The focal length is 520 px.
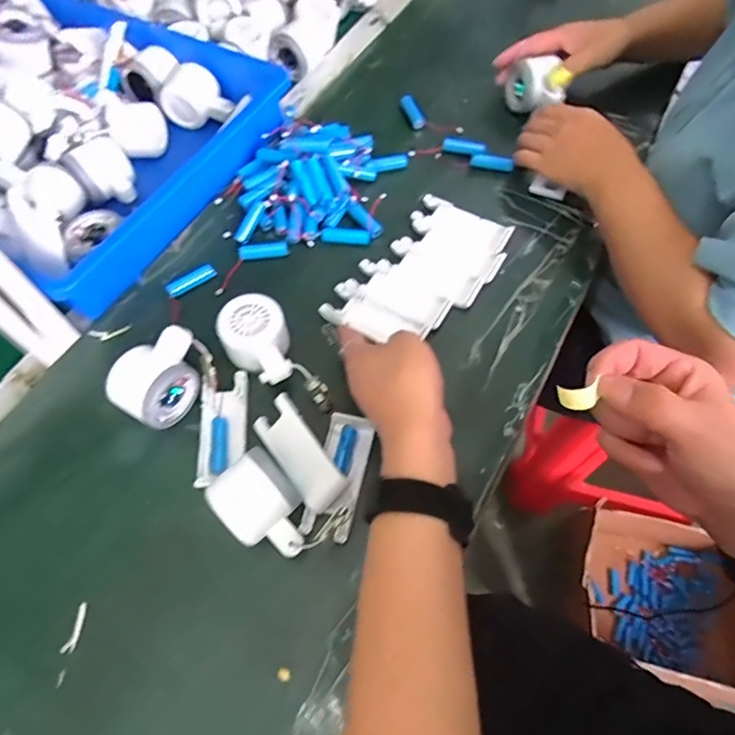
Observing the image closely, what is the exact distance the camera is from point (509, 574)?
115.6 cm

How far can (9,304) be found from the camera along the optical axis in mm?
419

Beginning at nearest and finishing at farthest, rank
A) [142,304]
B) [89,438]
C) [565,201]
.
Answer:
1. [89,438]
2. [142,304]
3. [565,201]

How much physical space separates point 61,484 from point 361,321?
0.985 feet

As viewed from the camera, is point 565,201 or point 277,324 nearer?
point 277,324

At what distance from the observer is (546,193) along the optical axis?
0.587 m

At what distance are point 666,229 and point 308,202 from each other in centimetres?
34.7

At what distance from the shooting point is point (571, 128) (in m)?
0.535

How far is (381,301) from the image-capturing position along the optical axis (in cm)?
52.0

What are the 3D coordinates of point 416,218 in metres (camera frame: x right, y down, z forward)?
(0.054, -0.165, 0.574)

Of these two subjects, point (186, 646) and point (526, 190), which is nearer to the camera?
point (186, 646)

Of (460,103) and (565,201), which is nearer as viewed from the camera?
(565,201)

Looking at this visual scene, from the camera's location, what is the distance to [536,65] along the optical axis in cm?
61.8

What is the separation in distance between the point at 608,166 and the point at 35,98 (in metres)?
0.600

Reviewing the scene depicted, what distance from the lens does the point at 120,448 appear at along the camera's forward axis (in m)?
0.457

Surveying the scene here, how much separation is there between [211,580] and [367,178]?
1.495ft

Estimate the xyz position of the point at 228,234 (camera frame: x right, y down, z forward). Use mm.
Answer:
(-153, -146, 568)

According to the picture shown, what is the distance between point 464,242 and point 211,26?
474 millimetres

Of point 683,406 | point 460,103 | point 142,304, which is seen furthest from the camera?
point 460,103

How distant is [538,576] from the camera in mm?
1154

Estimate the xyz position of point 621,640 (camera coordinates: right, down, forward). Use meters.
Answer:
(0.525, 0.567, 1.069)

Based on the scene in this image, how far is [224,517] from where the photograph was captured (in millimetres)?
375

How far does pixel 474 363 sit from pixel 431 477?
198 mm
